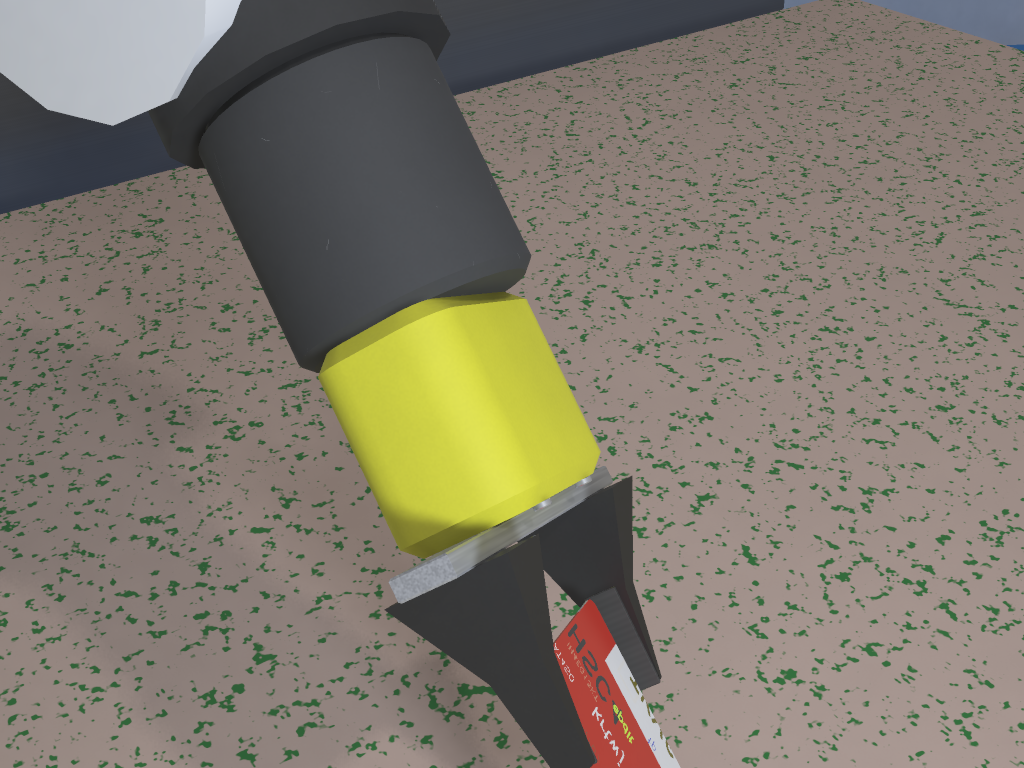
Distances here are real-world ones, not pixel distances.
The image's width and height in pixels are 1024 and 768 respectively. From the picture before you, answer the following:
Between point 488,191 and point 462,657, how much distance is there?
116mm

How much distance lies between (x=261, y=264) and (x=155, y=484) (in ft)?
0.99

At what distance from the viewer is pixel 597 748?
331mm

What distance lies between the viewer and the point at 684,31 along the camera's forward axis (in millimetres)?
1256

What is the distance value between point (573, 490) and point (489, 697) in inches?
6.22

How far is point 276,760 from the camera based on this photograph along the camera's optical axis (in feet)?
1.57

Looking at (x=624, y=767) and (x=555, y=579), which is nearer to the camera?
(x=624, y=767)

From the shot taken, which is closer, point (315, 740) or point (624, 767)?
point (624, 767)

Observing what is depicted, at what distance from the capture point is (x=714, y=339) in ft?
2.37

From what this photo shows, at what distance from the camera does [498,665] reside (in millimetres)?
312

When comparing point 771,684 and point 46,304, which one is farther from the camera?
point 46,304

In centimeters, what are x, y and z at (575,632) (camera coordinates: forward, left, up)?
(35.1, -1.7, -6.5)

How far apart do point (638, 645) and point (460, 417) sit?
10.0 centimetres

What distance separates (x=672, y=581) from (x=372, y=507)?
13.8cm

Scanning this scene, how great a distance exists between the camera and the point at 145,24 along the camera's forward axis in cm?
32.2

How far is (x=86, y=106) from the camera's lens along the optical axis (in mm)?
347

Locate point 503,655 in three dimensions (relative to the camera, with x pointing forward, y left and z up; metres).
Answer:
(0.310, 0.002, -0.062)

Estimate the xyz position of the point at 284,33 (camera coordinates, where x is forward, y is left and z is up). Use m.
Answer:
(0.320, 0.054, 0.083)

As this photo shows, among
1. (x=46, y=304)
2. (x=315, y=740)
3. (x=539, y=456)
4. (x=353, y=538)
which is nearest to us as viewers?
(x=539, y=456)

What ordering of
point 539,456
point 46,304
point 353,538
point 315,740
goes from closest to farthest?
point 539,456 < point 315,740 < point 353,538 < point 46,304

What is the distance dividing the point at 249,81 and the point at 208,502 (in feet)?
1.02

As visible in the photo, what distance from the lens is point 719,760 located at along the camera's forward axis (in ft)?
1.56

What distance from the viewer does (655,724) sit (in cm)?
37.0
